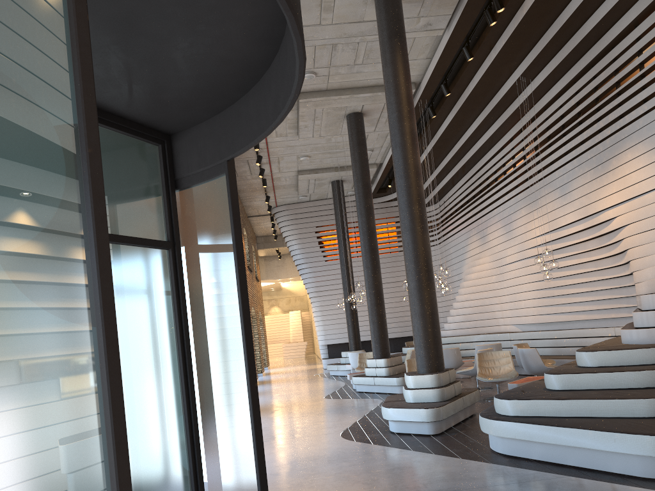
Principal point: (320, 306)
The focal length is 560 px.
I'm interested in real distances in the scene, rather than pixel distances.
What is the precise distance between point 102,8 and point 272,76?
2.72 feet

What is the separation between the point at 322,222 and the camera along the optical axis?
2049cm

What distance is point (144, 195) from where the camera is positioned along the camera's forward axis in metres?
3.28

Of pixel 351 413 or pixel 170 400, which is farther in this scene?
pixel 351 413

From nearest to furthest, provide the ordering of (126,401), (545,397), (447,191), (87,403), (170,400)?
(87,403), (126,401), (170,400), (545,397), (447,191)

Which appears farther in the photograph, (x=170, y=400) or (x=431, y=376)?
(x=431, y=376)

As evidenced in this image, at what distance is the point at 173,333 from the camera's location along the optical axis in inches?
132

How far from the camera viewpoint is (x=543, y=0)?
26.4 feet

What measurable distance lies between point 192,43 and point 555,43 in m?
8.42

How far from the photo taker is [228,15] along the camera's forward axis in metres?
2.27

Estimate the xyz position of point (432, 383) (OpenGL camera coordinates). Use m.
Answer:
(1.44, -0.99, -7.29)

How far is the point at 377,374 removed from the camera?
464 inches

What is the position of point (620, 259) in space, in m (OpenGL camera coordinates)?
(4.95, 0.78, -9.31)

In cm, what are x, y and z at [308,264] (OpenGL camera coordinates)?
(-45, 152, -2067)

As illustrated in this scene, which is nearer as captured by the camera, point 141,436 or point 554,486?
point 141,436

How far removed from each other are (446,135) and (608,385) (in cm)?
944

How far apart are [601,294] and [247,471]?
921cm

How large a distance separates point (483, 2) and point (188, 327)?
24.2 ft

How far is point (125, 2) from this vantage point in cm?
211

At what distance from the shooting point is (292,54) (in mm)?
2305

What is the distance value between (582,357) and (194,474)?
442cm

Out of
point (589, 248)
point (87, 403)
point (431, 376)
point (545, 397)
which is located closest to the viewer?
point (87, 403)

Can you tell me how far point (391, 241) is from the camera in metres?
20.1
